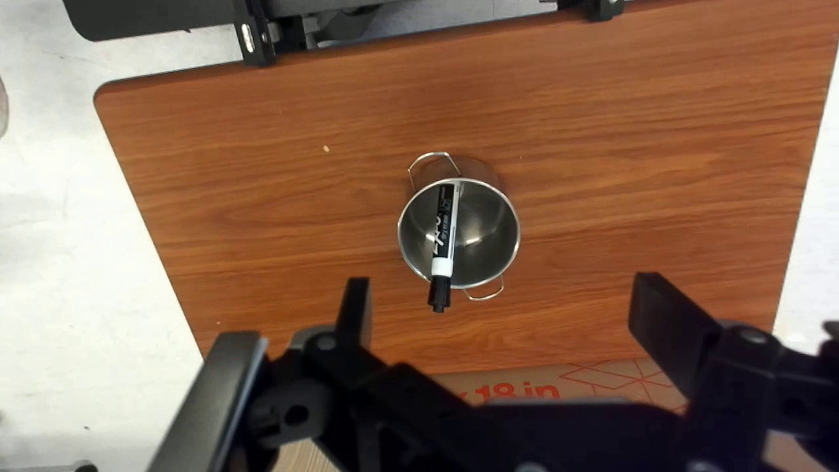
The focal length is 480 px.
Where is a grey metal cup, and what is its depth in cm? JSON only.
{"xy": [487, 235], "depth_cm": 44.5}
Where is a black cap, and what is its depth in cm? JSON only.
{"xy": [441, 282], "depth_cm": 37.5}
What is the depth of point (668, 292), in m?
0.14
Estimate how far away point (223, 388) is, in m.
0.10
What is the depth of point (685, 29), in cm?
36.2
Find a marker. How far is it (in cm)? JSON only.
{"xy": [449, 189], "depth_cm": 37.8}
